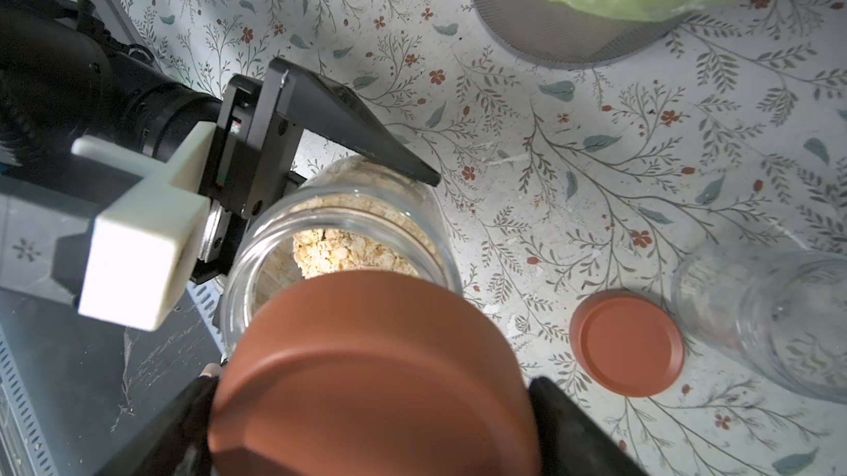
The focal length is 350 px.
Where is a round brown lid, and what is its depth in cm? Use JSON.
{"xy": [373, 410], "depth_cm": 7.5}
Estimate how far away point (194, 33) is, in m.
0.480
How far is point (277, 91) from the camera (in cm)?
15.0
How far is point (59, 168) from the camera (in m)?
0.099
